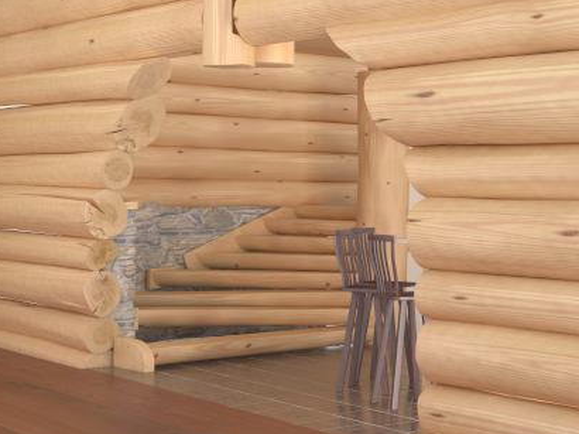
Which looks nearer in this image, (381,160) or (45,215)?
(45,215)

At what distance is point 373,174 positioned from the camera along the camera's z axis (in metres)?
13.3

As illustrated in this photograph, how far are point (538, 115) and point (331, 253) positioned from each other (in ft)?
22.4

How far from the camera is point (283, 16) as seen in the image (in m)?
8.96

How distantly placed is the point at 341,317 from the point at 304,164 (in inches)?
81.6

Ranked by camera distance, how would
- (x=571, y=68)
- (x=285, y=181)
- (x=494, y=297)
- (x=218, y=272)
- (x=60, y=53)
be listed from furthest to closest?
(x=285, y=181)
(x=218, y=272)
(x=60, y=53)
(x=494, y=297)
(x=571, y=68)

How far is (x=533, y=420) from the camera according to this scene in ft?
23.1

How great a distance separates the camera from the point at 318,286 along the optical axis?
525 inches

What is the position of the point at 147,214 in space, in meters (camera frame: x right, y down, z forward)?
(-1.48, -0.03, 13.17)

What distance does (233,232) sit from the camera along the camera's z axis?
13.9m

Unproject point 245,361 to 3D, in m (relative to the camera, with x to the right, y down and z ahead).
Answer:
(-0.42, 1.37, 11.98)

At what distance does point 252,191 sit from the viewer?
13905 millimetres

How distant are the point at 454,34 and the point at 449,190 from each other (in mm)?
955

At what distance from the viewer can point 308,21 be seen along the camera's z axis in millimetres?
8776

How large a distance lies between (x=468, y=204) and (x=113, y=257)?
16.0 ft

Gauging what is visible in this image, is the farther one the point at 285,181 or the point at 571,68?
the point at 285,181

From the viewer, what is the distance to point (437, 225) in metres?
7.61

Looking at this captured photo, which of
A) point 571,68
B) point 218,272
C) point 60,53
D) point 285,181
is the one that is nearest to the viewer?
point 571,68

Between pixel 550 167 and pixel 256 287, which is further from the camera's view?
pixel 256 287

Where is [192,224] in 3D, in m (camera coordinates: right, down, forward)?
(-1.04, 0.08, 13.58)

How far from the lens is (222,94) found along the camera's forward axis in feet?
44.7

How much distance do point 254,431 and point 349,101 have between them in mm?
6778

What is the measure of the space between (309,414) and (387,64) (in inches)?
107
